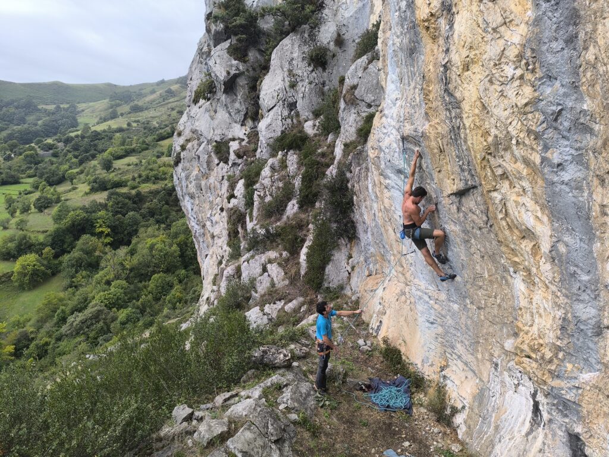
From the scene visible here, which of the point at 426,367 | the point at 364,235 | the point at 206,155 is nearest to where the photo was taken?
the point at 426,367

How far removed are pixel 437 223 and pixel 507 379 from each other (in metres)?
3.33

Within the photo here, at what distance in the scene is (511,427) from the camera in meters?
5.97

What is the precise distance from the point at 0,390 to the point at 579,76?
11.0 metres

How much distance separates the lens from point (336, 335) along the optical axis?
11.6m

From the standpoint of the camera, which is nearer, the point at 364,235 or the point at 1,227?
the point at 364,235

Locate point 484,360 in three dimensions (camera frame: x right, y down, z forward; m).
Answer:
(3.69, 2.69, 6.85)

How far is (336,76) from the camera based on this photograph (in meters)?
23.0

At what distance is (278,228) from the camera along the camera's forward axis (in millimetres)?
18594

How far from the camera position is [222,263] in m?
25.1

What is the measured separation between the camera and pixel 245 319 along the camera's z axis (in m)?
10.7

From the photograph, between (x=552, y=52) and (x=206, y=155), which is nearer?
(x=552, y=52)

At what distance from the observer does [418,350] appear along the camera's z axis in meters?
9.06

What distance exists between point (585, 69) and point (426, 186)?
3576mm

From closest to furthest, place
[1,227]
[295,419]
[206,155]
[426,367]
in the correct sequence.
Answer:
[295,419]
[426,367]
[206,155]
[1,227]

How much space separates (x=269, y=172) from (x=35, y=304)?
59560 millimetres

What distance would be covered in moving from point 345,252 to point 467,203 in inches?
337

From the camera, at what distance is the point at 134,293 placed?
52.8m

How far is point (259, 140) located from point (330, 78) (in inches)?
266

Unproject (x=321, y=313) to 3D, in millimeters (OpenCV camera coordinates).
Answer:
(404, 2034, 7996)

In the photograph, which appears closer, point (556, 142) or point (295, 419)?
point (556, 142)

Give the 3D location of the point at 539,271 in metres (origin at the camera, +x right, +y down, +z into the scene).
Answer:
(3.73, 0.69, 5.34)

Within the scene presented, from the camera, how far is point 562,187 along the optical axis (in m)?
4.79
